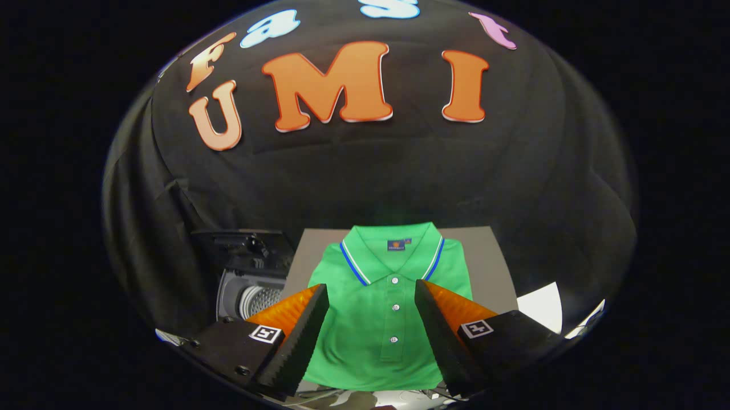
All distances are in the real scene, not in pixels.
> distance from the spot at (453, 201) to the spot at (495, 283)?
576 mm or so.
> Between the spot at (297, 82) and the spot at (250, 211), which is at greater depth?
The spot at (250, 211), I'd say.
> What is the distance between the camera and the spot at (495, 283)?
Roughly 233 mm.
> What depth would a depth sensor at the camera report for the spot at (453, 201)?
The depth is 754 mm.
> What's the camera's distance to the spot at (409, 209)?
The camera is 793 mm from the spot at (409, 209).
